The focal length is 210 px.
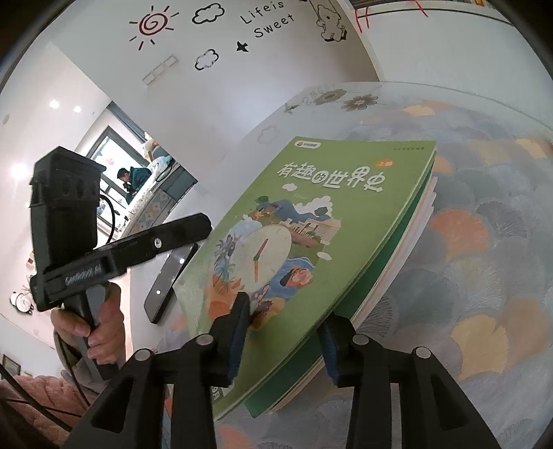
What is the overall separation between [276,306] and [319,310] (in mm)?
28

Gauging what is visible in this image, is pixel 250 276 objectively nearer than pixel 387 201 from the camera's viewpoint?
No

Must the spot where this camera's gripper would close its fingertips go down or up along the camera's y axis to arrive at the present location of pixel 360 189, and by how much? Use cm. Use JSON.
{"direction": "up", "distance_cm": 6.7}

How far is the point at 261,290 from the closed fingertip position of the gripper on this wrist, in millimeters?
13

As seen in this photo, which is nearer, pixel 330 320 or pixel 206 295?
pixel 330 320

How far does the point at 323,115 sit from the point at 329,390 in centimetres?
38.2

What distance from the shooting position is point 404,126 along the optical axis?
0.20 meters

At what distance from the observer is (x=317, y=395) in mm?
110

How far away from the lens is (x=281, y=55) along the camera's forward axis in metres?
1.09

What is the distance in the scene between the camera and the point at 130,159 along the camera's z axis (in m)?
3.22

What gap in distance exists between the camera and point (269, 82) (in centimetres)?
116.9

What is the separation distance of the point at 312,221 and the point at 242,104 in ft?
4.56

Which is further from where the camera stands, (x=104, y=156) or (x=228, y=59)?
(x=104, y=156)

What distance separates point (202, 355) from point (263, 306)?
56mm

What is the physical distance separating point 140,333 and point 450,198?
1.463 ft

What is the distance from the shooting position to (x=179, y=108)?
1025 mm

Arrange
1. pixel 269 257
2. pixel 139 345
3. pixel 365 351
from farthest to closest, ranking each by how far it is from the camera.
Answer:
pixel 139 345, pixel 269 257, pixel 365 351

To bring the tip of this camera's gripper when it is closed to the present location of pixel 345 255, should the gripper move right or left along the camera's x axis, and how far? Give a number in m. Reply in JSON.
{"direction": "right", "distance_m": 0.032}

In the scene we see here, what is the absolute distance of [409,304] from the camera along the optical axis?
0.339 feet

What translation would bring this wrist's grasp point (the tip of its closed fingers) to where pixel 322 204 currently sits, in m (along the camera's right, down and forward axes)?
(0.027, -0.059, 0.004)

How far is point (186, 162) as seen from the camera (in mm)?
1244

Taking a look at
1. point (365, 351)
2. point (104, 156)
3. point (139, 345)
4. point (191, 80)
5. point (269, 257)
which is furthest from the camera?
point (104, 156)

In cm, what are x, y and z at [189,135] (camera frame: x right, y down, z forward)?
(-56.0, -65.4, 115.1)

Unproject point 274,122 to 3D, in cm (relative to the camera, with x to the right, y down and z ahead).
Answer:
(-0.7, -24.5, 39.9)

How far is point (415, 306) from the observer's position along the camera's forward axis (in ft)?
0.33

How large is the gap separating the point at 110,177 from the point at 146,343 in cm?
451.8

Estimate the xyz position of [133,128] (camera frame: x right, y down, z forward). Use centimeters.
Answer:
(-275.4, -211.3, 296.0)
